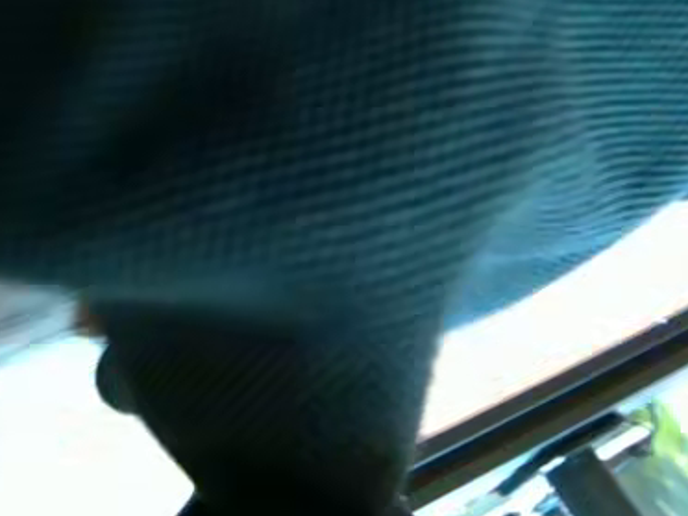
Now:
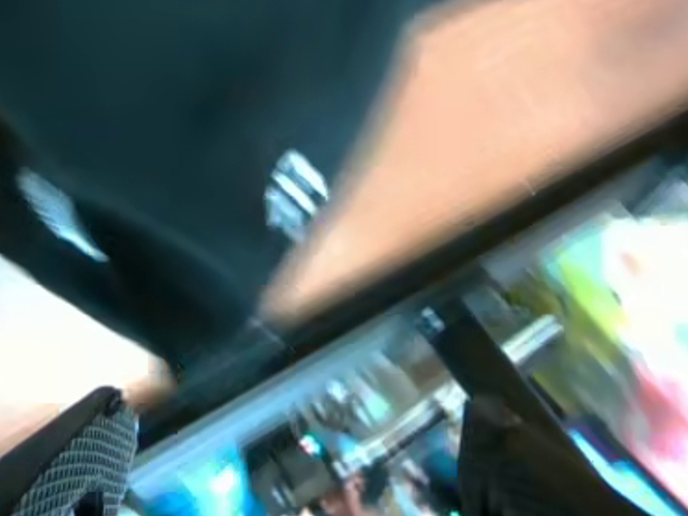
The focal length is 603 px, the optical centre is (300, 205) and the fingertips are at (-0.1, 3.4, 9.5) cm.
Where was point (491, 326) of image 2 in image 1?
[615, 467]
